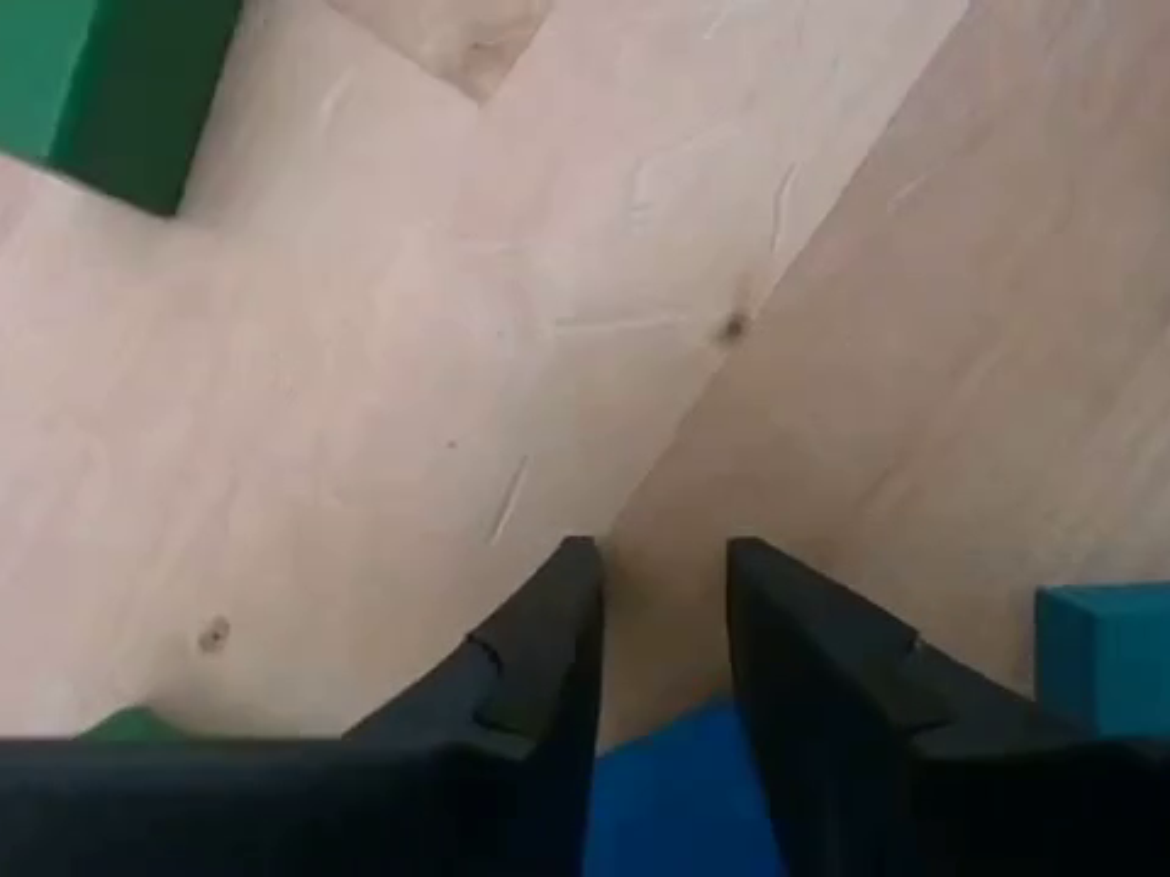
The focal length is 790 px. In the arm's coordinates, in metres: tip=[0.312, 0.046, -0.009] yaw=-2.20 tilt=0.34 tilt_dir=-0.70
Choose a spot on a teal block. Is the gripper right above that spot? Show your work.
Teal block: pixel (1161, 661)
Where the gripper would land: (654, 584)
Gap right in the picture ~ 0.060 m
Gap up in the picture ~ -0.008 m
Picture right, in the arm's axes = (cos(yaw), sin(yaw)) = (cos(-2.20), sin(-2.20)) = (-0.589, -0.808)
Picture up, in the arm's axes = (-sin(yaw), cos(yaw)) = (0.808, -0.589)
Move = gap right * picture right + gap up * picture up = 0.060 * (-0.589, -0.808) + (-0.008) * (0.808, -0.589) = (-0.042, -0.044) m
Target = tip + move = (0.312, 0.046) + (-0.042, -0.044) = (0.270, 0.002) m
Length of the move = sqrt((-0.042)**2 + (-0.044)**2) = 0.061 m
Lined up (within 0.02 m)? 0.061 >= 0.02, so no
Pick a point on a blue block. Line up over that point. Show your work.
Blue block: pixel (664, 783)
Where the gripper would land: (654, 584)
Gap right in the picture ~ 0.001 m
Gap up in the picture ~ -0.027 m
Picture right, in the arm's axes = (cos(yaw), sin(yaw)) = (cos(-2.20), sin(-2.20)) = (-0.589, -0.808)
Picture up, in the arm's axes = (-sin(yaw), cos(yaw)) = (0.808, -0.589)
Move = gap right * picture right + gap up * picture up = 0.001 * (-0.589, -0.808) + (-0.027) * (0.808, -0.589) = (-0.022, 0.015) m
Target = tip + move = (0.312, 0.046) + (-0.022, 0.015) = (0.290, 0.061) m
Length of the move = sqrt((-0.022)**2 + 0.015**2) = 0.027 m
Lined up already (within 0.02 m)? 0.027 >= 0.02, so no
